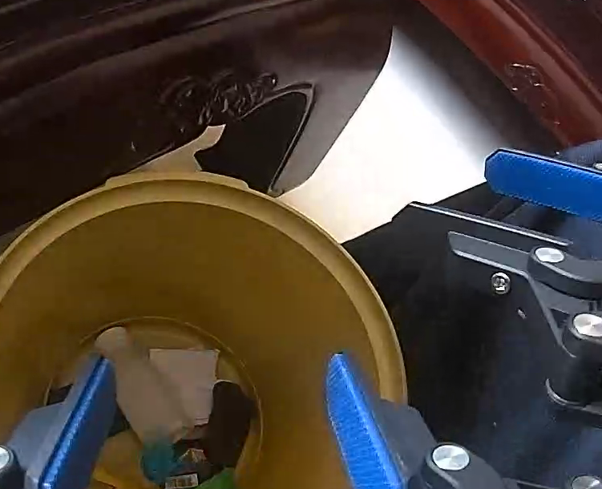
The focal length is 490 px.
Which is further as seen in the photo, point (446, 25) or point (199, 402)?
point (446, 25)

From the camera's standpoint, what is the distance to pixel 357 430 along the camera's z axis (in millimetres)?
97

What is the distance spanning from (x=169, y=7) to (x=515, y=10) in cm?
60.1

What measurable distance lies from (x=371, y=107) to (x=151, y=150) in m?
0.531

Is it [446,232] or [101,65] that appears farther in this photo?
[101,65]

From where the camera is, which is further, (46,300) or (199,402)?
(199,402)

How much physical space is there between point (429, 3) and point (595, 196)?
70.5 centimetres

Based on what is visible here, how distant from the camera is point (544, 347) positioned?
8.9 cm

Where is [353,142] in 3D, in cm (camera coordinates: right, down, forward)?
(8.1, -15.4, 73.5)

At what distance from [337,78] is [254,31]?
13.7cm

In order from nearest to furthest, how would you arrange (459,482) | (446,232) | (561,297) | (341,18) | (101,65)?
(459,482), (561,297), (446,232), (101,65), (341,18)

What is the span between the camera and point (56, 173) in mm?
278

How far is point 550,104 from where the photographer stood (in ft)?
2.196

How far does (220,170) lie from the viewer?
0.606 m

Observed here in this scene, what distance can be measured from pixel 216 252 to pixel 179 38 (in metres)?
0.171

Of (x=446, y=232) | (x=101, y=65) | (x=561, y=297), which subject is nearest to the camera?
(x=561, y=297)

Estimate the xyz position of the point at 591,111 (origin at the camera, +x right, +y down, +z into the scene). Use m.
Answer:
(0.437, -0.189, 0.618)

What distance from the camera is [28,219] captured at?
28.5 centimetres

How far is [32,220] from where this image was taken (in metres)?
0.288

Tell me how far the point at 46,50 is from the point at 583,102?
0.697m

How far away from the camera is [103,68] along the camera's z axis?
24.9 cm

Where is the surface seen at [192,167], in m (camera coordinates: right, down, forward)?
(-0.139, -0.101, 0.624)

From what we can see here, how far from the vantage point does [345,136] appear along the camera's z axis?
0.735 m
